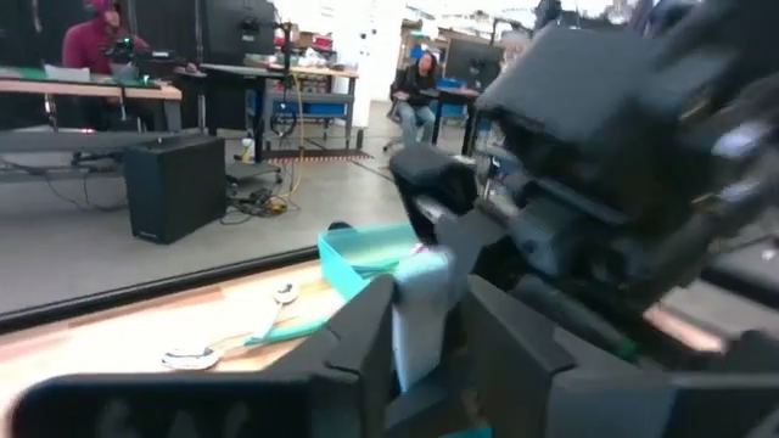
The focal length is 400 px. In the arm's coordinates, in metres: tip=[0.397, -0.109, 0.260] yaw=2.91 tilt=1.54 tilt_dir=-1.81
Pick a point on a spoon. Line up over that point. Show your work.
Spoon: at (190, 358)
Going straight down, the gripper lands at: (426, 301)
Gap right in the picture: about -0.183 m
Gap up in the picture: about 0.244 m (measured in the arm's xy plane; from this camera angle, the point appears below the landing spot)
Picture right, in the arm's axes = (cos(yaw), sin(yaw)) = (cos(2.91), sin(2.91)) = (-0.973, 0.230)
Picture up, in the arm's axes = (-sin(yaw), cos(yaw)) = (-0.230, -0.973)
Move = gap right * picture right + gap up * picture up = -0.183 * (-0.973, 0.230) + 0.244 * (-0.230, -0.973) = (0.122, -0.280) m
Target = tip + move = (0.397, -0.109) + (0.122, -0.280) = (0.519, -0.389) m
Length of the move = sqrt(0.122^2 + (-0.280)^2) = 0.305 m
Lined up already (within 0.02 m)? 0.305 >= 0.02, so no
